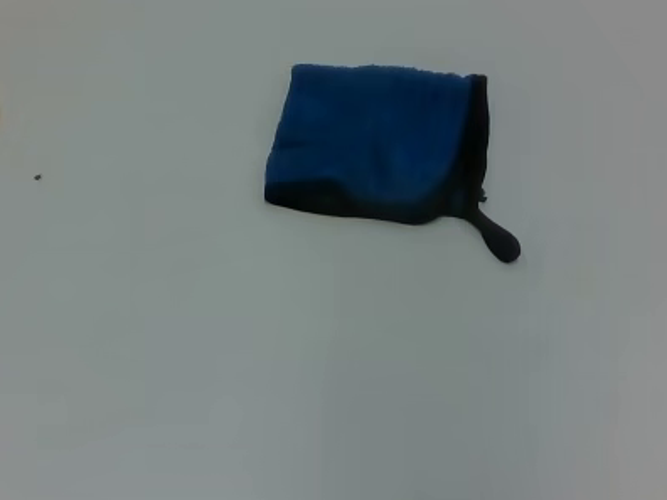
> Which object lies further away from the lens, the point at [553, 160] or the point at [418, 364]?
The farther one is the point at [553, 160].
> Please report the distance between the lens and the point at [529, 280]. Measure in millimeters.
Around 570 mm.
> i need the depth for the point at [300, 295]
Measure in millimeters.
That's 555 mm.
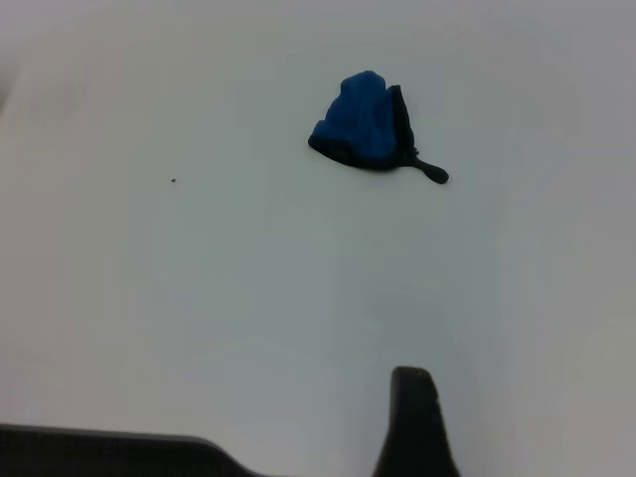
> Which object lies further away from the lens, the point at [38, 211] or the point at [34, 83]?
The farther one is the point at [34, 83].
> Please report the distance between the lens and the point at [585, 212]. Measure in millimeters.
Around 565 mm.
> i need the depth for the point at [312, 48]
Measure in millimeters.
That's 691 mm.
